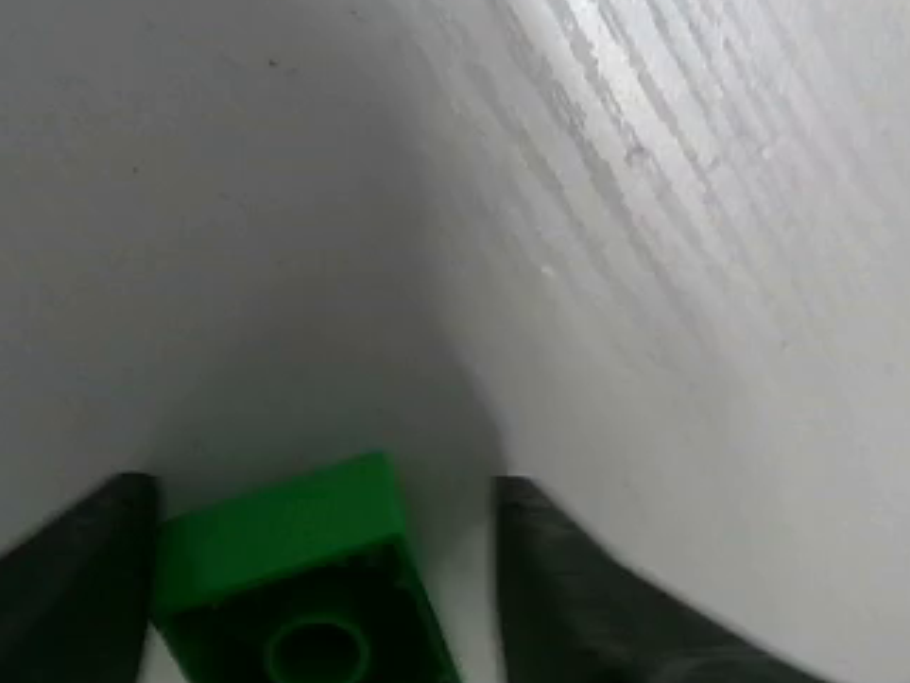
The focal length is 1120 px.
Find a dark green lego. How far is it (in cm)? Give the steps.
Position in the image: (299, 624)
Endpoints: (180, 663), (420, 584)
Size in the image = √((420 − 180)² + (663 − 584)²) = 253 px
Actual size ≈ 3.1 cm
Distance = focal length × actual size ÷ size in the image = 1120 × 3.1 ÷ 253 = 13.7 cm
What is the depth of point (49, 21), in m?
0.121
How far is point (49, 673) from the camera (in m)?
0.096
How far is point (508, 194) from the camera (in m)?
0.135
